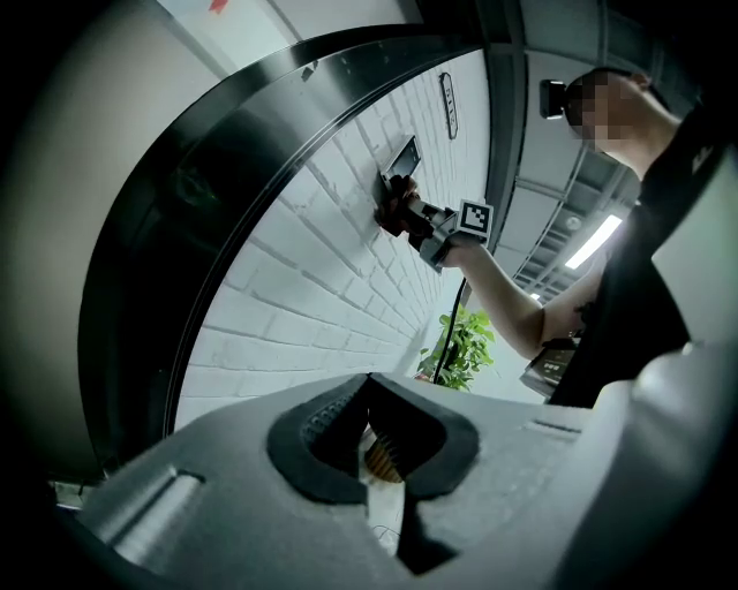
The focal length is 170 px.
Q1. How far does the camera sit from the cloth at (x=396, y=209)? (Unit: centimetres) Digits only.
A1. 34.4

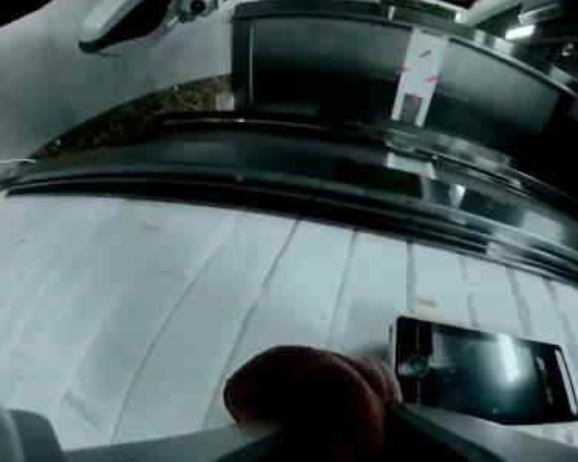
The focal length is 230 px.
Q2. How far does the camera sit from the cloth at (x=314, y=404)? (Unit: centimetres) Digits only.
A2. 7.6

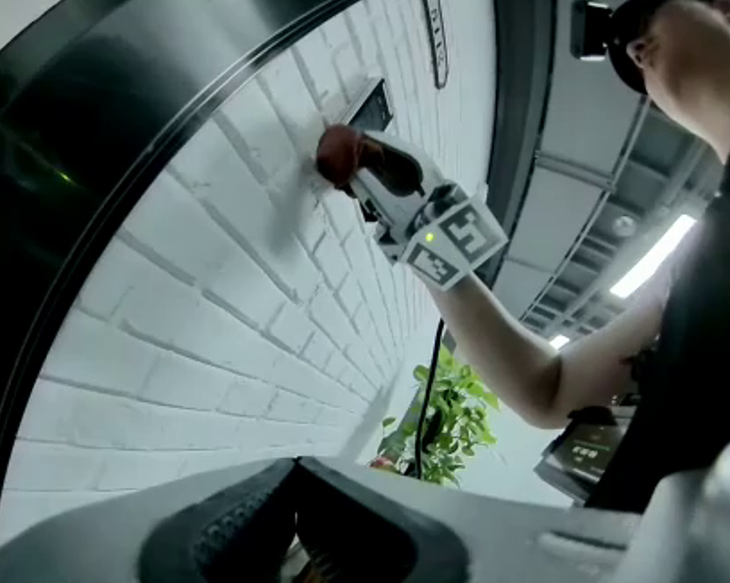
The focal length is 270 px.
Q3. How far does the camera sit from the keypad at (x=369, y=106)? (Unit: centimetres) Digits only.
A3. 35.5

